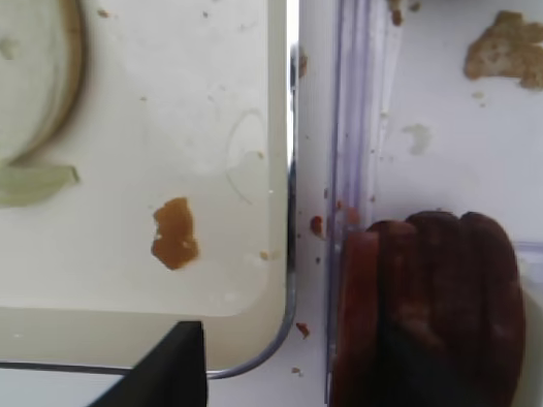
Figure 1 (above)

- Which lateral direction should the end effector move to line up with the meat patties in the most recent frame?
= right
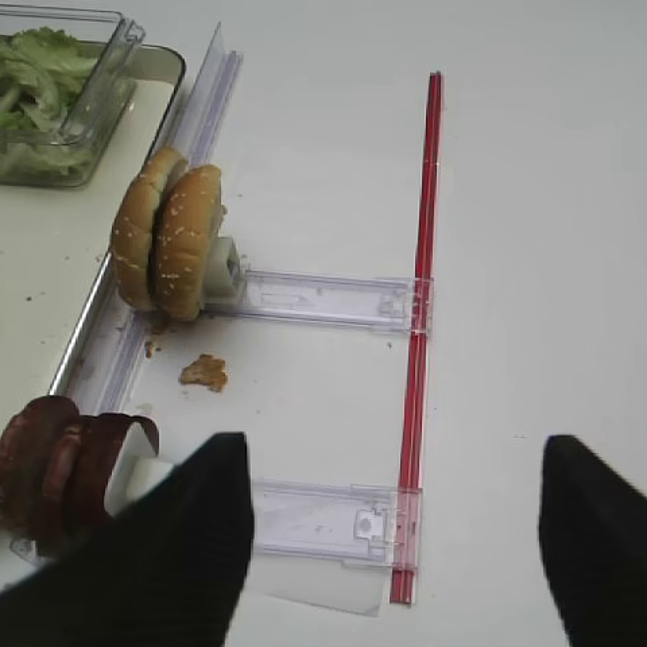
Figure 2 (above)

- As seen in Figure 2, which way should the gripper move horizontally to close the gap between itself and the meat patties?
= left
